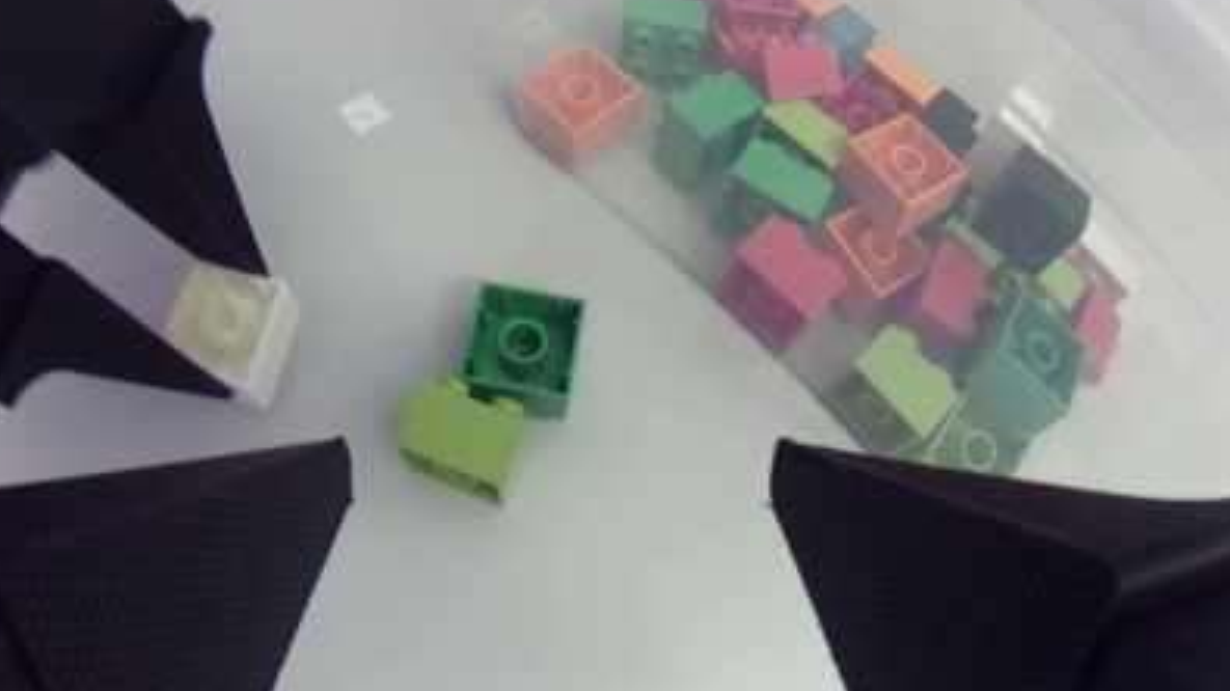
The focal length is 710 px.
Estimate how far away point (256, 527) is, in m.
0.073
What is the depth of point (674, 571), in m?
0.192
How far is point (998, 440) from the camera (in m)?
0.152
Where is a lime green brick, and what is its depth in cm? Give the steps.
Position in the image: (456, 434)
Edge pixels: (401, 411), (514, 457)
Span in the image = sqrt((514 - 401)^2 + (457 - 411)^2) = 122 px
Physical span ≈ 3.1 cm
Distance from the camera = focal length * physical span / span in the image = 710 * 3.1 / 122 = 18.0 cm
